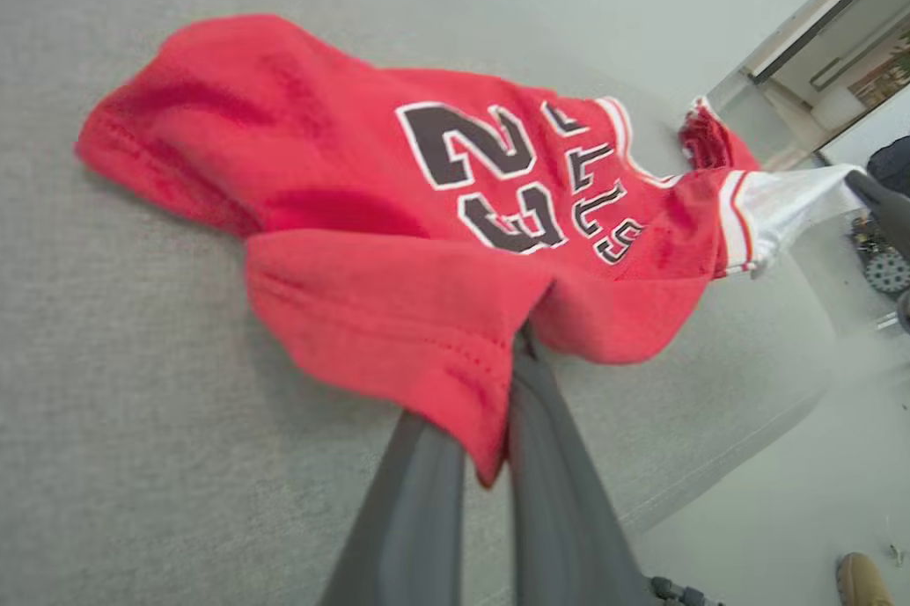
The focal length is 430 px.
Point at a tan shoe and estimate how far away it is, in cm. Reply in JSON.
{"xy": [862, 585], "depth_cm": 81.1}
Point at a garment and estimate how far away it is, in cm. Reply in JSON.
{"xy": [372, 169], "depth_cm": 17.2}
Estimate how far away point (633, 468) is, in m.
0.258
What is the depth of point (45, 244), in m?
0.147
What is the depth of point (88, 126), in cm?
16.3
